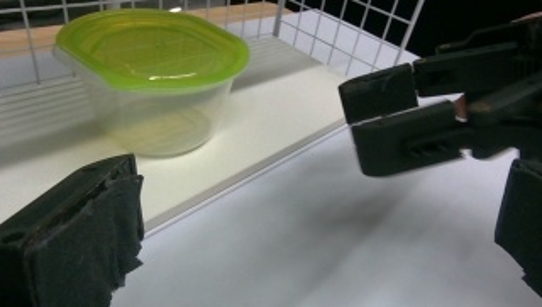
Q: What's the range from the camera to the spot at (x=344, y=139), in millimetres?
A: 322mm or so.
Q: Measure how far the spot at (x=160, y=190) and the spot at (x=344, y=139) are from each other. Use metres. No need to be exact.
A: The distance is about 0.17m.
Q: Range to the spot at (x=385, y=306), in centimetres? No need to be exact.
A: That's 20cm.
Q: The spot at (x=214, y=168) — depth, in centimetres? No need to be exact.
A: It's 24cm away.
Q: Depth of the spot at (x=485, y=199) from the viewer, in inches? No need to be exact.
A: It's about 11in away.
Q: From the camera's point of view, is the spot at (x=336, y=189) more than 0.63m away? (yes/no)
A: No
